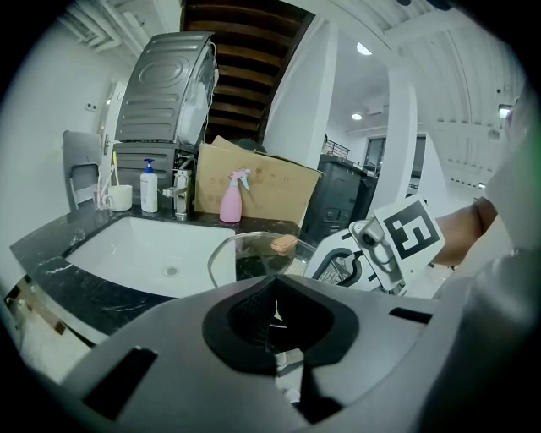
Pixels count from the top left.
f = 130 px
For this image, determine the depth of the lid at pixel (244, 252). (Unit: centimetres)
around 31.9 centimeters
For this image, determine the depth of pixel (289, 120). (Unit: centimetres)
around 110.9 centimeters
For this image, determine the depth of pixel (298, 293). (Unit: centimetres)
around 8.0 centimeters
For this image, determine the depth of pixel (231, 179). (Unit: centimetres)
around 48.6 centimeters
For this image, determine the depth of pixel (195, 151). (Unit: centimetres)
around 87.2 centimeters
For this image, determine the depth of pixel (293, 186). (Unit: centimetres)
around 56.1 centimeters
I'm checking: pixel (353, 183) further than 200 centimeters from the camera? Write 1 for yes and 0 for no.
0
Say the depth of pixel (262, 143). (Unit: centimetres)
around 231.2 centimeters
